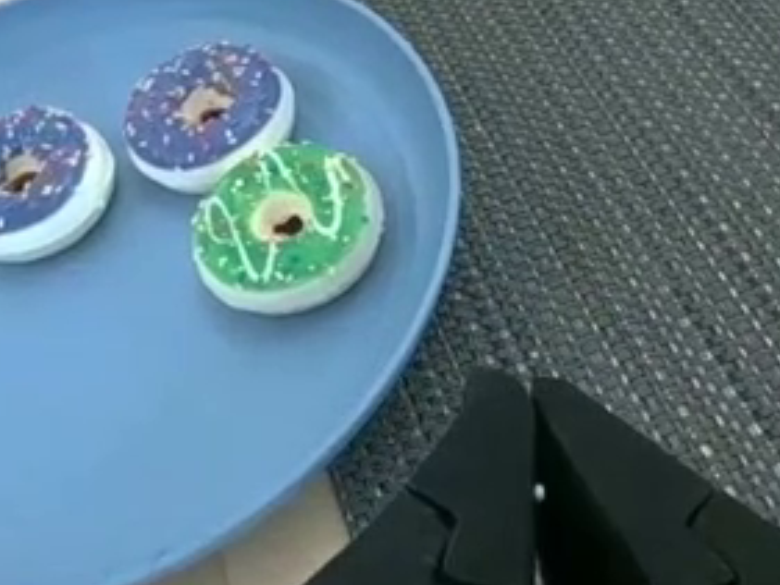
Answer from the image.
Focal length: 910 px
Query: Want the small blue-iced sprinkled donut seen at (29, 176) farther from the image centre? Push it from which side, left or right?
Result: Right
Query: To set a cup at the far left of the pair in the image, next to which object should it go, the small green-iced donut seen at (287, 223) or the small blue-iced sprinkled donut seen at (29, 176)?
Result: The small blue-iced sprinkled donut
